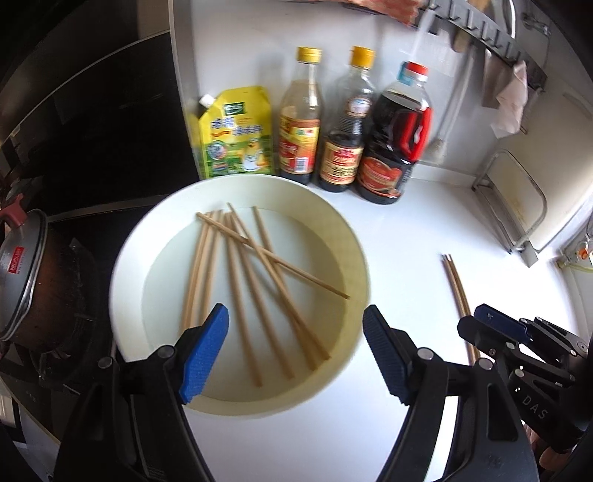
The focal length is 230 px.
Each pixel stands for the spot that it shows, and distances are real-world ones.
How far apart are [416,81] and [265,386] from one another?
44.0 cm

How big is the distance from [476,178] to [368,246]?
43.9cm

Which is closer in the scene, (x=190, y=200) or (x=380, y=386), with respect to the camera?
(x=380, y=386)

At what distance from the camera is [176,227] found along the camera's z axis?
29.8 cm

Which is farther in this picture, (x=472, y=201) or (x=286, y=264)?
(x=472, y=201)

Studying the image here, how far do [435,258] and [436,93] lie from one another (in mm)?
320

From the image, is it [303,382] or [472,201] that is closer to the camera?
[303,382]

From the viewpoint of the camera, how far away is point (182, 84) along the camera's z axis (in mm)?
222

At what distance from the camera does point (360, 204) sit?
0.394 metres

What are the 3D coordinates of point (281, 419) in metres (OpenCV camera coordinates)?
(-0.016, 0.191, 0.201)

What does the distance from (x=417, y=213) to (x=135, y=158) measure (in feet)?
1.722

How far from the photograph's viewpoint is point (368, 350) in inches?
9.93

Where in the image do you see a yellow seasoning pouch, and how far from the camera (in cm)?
[235, 134], 34.9 cm

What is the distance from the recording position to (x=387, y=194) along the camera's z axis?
0.375 m

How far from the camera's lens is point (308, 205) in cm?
30.0

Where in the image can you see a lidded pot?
(26, 274)

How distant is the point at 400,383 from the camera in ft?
0.213

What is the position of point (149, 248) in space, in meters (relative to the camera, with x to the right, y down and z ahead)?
(-0.199, 0.000, 0.263)

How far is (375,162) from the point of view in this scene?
338mm

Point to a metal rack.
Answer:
[515,208]

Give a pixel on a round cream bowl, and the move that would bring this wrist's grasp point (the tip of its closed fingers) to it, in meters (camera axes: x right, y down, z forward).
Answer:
(356, 252), offset (0.068, -0.030, 0.117)
